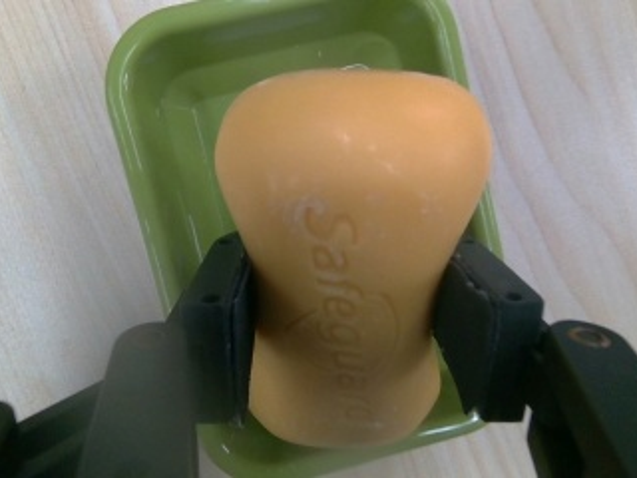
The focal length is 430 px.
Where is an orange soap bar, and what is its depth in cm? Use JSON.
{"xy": [355, 146], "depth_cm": 6.8}
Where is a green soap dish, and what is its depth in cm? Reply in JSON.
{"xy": [206, 46], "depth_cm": 11.9}
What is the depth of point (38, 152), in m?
0.141
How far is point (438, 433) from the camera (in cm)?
11.8
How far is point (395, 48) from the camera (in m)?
0.130
